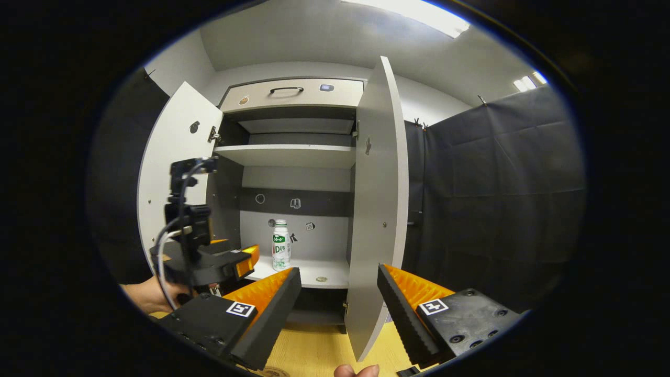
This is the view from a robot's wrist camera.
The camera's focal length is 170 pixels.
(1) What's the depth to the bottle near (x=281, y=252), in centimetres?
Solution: about 48.0 centimetres
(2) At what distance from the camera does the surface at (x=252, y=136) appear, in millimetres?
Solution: about 655 millimetres
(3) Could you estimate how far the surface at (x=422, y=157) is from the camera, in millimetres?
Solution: about 1111 millimetres
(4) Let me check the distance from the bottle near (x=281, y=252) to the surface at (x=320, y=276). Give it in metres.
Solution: about 0.151 metres
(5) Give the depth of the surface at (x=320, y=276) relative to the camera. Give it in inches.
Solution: about 18.5 inches
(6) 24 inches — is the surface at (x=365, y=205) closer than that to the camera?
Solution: yes
